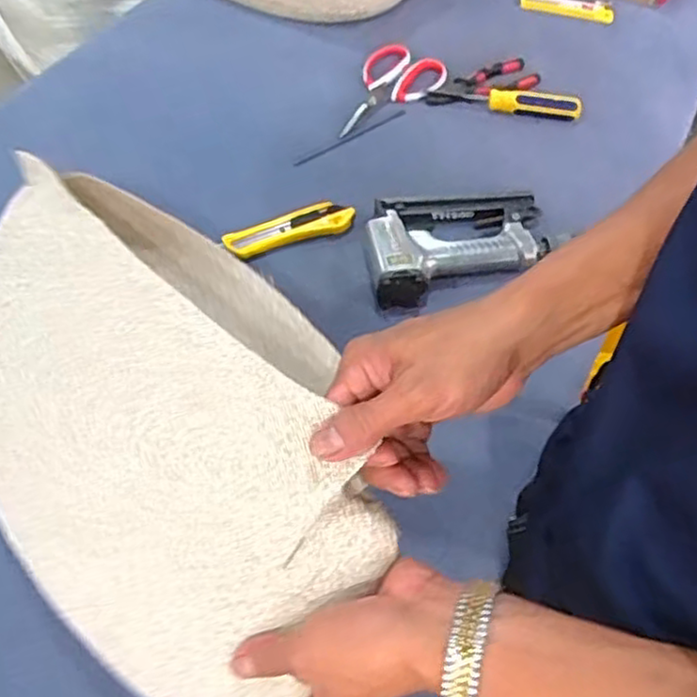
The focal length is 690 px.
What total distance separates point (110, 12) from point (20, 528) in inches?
64.28

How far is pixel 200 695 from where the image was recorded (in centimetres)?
40.9

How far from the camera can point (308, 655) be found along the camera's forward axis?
1.129ft

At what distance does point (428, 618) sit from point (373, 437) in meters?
0.092

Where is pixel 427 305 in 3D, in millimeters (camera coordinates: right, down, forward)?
(81, -44, 708)

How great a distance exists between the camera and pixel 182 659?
41.4 cm

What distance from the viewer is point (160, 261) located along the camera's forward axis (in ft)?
1.776

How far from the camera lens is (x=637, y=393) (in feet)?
1.123

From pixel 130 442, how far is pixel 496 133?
630 millimetres

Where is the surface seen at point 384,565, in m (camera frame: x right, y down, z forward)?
(0.019, 0.117, 0.368)

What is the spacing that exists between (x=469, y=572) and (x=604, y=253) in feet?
0.979

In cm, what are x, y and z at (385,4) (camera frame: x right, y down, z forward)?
(5.2, -46.8, 97.0)

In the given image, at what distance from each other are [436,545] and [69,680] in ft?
0.933

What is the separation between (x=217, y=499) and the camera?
0.398m

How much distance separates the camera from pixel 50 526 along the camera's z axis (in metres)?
0.474

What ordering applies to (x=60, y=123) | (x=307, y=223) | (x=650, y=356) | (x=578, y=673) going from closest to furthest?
(x=578, y=673) → (x=650, y=356) → (x=307, y=223) → (x=60, y=123)

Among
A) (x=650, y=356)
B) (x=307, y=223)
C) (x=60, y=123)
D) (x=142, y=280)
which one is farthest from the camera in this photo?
(x=60, y=123)

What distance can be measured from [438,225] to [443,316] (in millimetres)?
409

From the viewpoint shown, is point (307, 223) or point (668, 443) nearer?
point (668, 443)

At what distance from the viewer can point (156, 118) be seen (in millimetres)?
877

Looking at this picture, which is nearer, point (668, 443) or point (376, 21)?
point (668, 443)

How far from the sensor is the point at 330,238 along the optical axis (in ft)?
2.482

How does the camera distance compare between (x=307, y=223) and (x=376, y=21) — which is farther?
(x=376, y=21)
